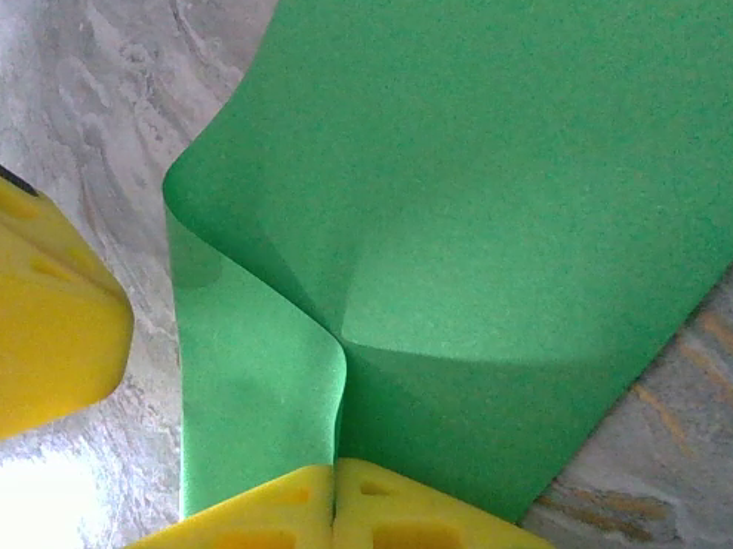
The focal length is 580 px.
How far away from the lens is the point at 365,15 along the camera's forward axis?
0.105m

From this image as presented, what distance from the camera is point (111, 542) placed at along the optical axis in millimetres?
135

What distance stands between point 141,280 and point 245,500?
3.07 inches

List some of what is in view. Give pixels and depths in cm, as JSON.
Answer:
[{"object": "paper", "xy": [519, 185], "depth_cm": 8.5}]

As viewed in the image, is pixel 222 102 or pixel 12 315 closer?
pixel 12 315

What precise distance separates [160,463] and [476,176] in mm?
94

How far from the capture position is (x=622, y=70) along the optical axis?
0.260 ft

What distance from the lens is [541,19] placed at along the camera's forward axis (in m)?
0.086

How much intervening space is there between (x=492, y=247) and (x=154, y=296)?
8.4 centimetres

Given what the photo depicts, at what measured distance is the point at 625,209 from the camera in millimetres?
77

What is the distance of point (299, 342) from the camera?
105 mm

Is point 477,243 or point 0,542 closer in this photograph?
point 477,243

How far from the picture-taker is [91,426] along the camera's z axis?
0.476 feet

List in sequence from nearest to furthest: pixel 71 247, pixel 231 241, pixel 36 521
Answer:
pixel 71 247 < pixel 231 241 < pixel 36 521

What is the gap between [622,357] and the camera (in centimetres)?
7.5

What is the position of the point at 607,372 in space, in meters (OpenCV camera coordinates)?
(0.031, 0.013, 0.076)

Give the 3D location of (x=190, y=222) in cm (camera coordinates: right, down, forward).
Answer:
(-3.9, -1.2, 12.6)
